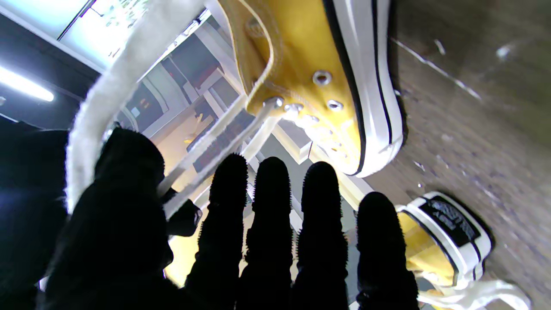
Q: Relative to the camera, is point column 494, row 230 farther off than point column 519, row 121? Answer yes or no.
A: yes
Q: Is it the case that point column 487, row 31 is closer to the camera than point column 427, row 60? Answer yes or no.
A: yes
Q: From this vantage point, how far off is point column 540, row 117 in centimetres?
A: 8.2 cm
